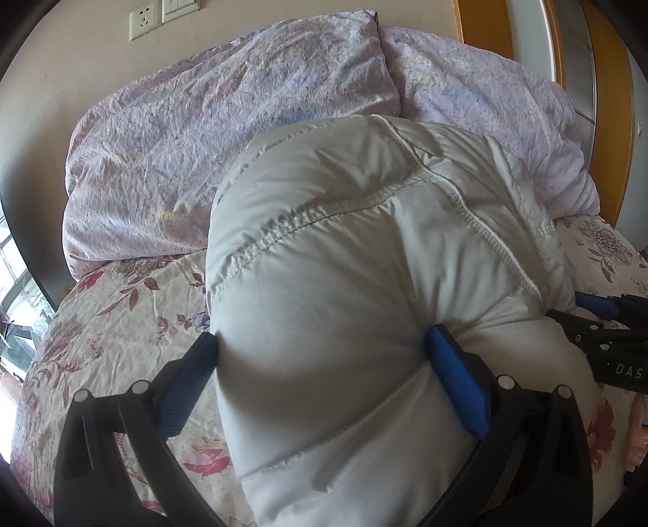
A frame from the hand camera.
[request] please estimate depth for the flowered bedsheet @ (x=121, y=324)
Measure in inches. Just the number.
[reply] 8.2
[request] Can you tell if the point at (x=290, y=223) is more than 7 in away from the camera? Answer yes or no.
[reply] no
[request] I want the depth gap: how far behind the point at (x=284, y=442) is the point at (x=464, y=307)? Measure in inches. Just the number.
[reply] 1.3
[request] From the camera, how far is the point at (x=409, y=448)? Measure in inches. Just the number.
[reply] 2.7
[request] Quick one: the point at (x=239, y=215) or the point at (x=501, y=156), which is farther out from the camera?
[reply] point at (x=501, y=156)
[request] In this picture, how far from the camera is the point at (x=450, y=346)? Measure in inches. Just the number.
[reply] 3.5
